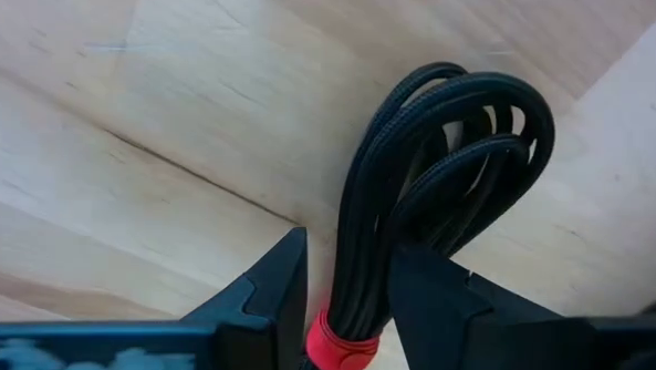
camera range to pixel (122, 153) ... 4.0 in
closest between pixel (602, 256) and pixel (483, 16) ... pixel (483, 16)
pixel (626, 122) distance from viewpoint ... 3.6 in
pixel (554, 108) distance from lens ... 3.6 in
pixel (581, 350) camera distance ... 1.6 in
